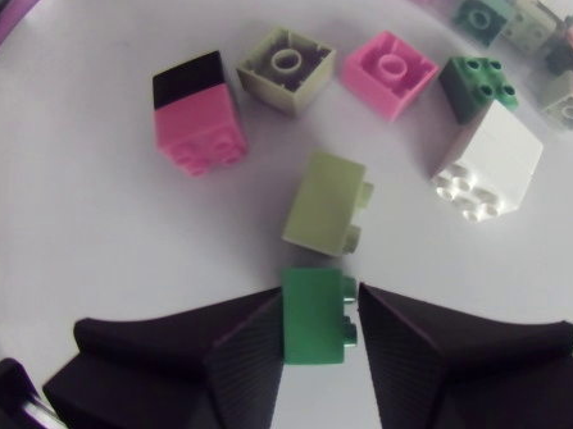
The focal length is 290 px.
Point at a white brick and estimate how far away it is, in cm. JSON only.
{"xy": [486, 158], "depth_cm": 10.0}
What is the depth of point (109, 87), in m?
0.13
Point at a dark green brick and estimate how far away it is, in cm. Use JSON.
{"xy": [314, 320], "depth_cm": 8.6}
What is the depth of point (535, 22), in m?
0.10
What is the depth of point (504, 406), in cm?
3.4
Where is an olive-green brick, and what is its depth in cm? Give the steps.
Location: (327, 205)
Edges: (310, 249), (345, 159)
Span in the image = sqrt((345 - 310)**2 + (249 - 159)**2) = 97 px
Physical span ~ 3.1 cm
Distance = focal length * physical span / span in the image = 290 * 3.1 / 97 = 9.3 cm
